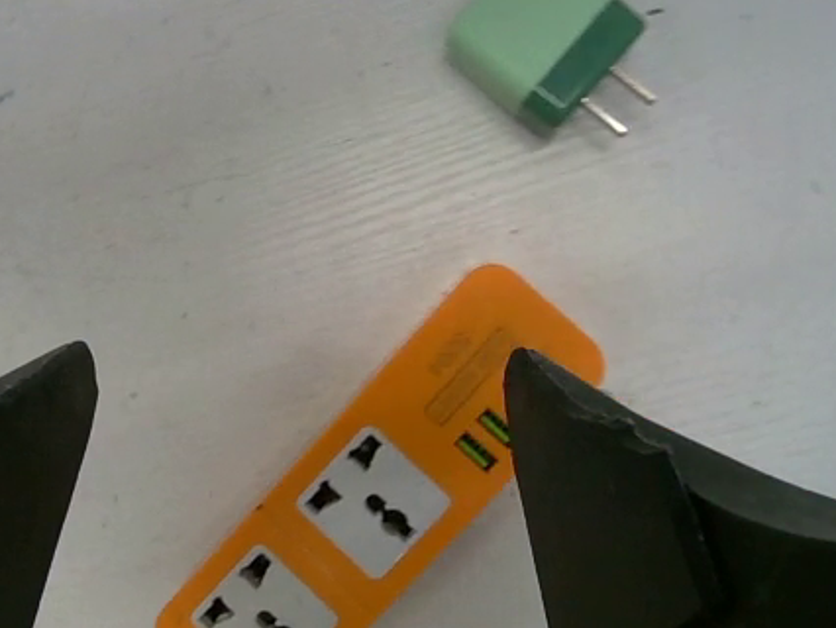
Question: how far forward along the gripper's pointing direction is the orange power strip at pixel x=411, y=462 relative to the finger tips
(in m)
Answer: 0.020

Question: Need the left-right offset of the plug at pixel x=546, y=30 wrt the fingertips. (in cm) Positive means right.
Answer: +6.8

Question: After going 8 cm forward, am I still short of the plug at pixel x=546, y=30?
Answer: Yes

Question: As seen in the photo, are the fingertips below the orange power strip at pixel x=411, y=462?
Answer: No

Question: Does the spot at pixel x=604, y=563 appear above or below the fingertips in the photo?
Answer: Below

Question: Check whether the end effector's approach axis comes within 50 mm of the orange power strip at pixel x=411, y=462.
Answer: No

